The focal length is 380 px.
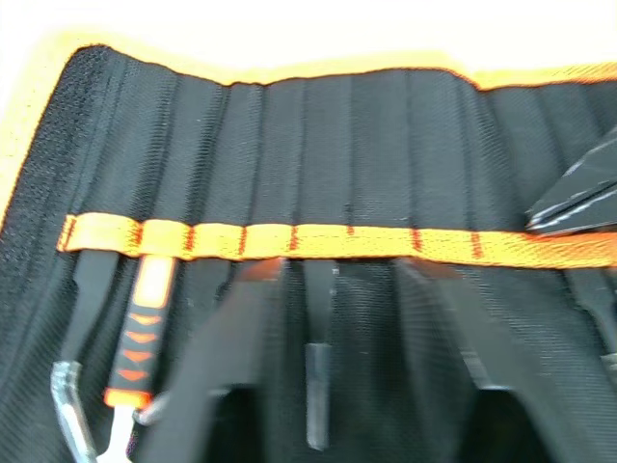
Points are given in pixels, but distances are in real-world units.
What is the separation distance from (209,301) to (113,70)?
85mm

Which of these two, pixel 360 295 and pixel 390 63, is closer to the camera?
pixel 360 295

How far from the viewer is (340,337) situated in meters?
0.092

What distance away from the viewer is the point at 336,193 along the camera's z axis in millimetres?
111

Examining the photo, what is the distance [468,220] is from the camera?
10.6 centimetres

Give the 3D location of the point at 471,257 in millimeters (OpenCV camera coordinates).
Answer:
(44, 7, 102)

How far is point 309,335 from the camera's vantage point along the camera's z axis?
93 mm

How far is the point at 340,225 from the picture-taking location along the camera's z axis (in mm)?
107

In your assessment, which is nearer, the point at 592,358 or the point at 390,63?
the point at 592,358

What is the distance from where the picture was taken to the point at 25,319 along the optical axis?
0.091m

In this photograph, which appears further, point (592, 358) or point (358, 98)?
point (358, 98)

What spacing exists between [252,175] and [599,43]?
129 millimetres

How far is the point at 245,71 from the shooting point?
130mm

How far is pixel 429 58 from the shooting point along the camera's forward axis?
0.128m

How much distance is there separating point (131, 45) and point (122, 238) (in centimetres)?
7.1

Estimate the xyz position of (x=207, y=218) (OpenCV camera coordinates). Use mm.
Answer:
(-29, -4, 109)

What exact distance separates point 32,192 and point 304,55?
0.093 m

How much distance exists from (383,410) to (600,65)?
0.441 feet

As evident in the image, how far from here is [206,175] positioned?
114mm

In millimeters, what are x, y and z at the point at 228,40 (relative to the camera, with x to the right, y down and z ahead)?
(-28, -67, 133)

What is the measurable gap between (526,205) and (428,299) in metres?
0.054
